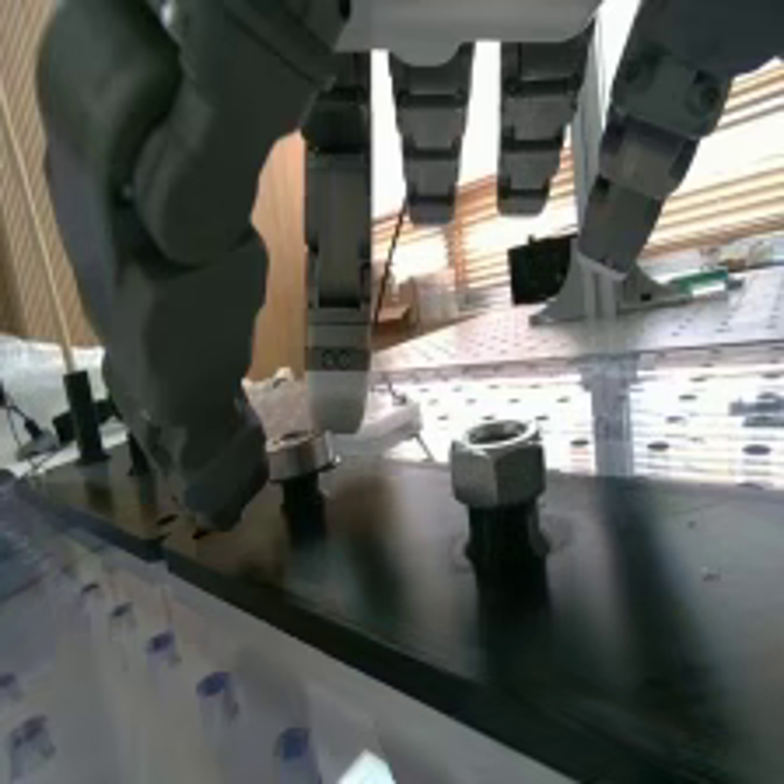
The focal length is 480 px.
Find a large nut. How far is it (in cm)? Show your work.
Pixel: (495, 463)
Opposite edges: (453, 465), (544, 465)
Span in the image = 544 - 453 = 91 px
Physical span ~ 1.8 cm
Distance = focal length * physical span / span in the image = 480 * 1.8 / 91 = 9.5 cm
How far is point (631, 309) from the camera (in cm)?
44.5
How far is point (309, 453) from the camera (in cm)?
13.6
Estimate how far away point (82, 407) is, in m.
0.27
